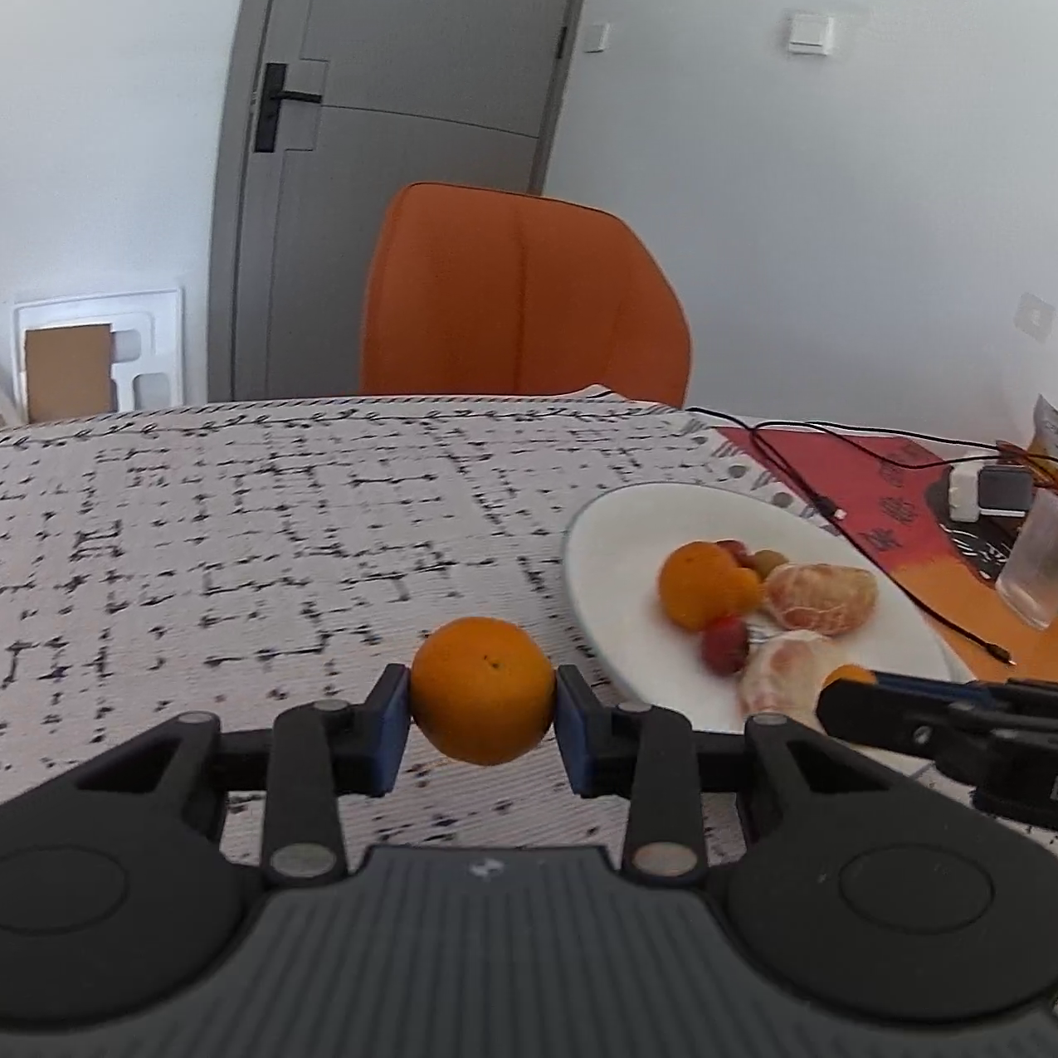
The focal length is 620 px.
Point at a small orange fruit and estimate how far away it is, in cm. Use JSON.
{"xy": [691, 583], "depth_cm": 27.1}
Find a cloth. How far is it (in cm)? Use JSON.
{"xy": [36, 592], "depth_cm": 22.3}
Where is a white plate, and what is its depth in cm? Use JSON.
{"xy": [617, 543], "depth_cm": 29.6}
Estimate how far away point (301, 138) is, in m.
1.24
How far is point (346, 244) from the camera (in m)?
1.45
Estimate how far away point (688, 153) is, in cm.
106.6
